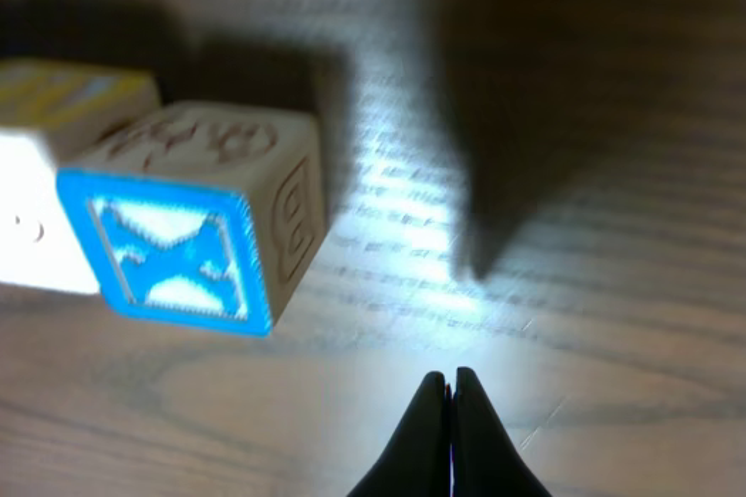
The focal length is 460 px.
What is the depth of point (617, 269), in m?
0.099
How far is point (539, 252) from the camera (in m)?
0.099
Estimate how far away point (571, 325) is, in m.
0.110
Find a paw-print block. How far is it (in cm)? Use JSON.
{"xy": [192, 198], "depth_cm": 6.4}
